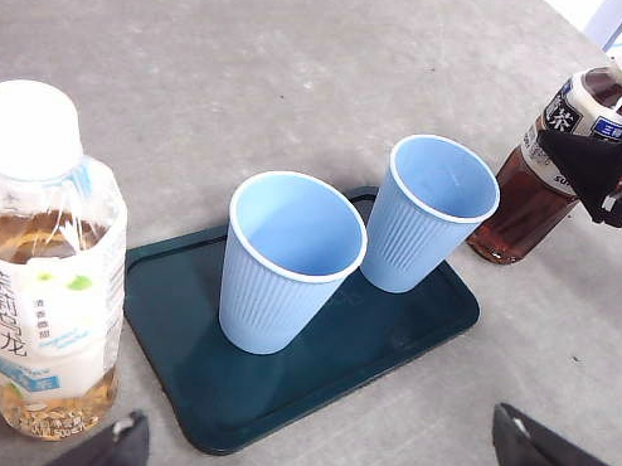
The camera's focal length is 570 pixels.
The end effector points straight at the dark tea bottle at pixel (599, 103) after shifting 19.9 centimetres right and 4.9 centimetres up.
Only counting the approach direction, the white cap at pixel (27, 121) is forward of the fingertip plane by 9.4 centimetres.
The camera is separated from the dark tea bottle at pixel (599, 103) by 41.6 centimetres.
Centering the tool tip on the white cap at pixel (27, 121) calls for a sideways translation of 10.0 centimetres left.
Seen from the wrist camera, the white cap at pixel (27, 121) sits off the gripper axis vertically, at 5.5 centimetres up.
